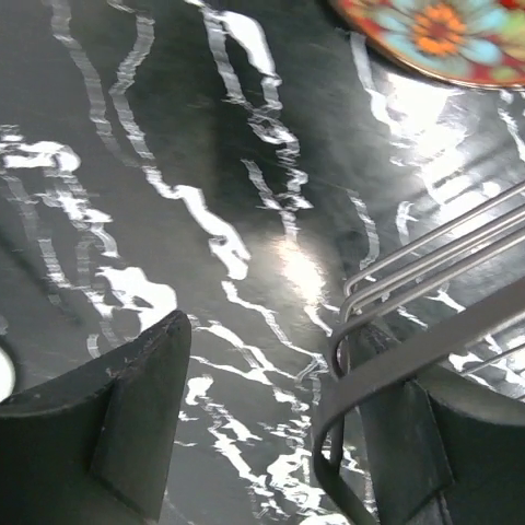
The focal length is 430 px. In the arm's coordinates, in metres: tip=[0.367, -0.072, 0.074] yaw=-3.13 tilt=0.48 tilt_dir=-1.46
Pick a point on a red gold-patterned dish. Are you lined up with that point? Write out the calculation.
Red gold-patterned dish: at (469, 43)
Going straight down, the gripper lands at: (279, 257)
Gap right in the picture ≈ 0.069 m
Gap up in the picture ≈ 0.092 m
Picture right, in the arm's axes = (cos(yaw), sin(yaw)) = (cos(-3.13), sin(-3.13)) = (-1.000, -0.012)
Picture up, in the arm's axes = (-sin(yaw), cos(yaw)) = (0.012, -1.000)
Move = gap right × picture right + gap up × picture up = 0.069 × (-1.000, -0.012) + 0.092 × (0.012, -1.000) = (-0.068, -0.093) m
New position = tip + move = (0.367, -0.072) + (-0.068, -0.093) = (0.299, -0.165) m
Distance to move = √((-0.068)² + (-0.093)²) = 0.115 m
Lined up (within 0.02 m)? 0.115 ≥ 0.02, so no
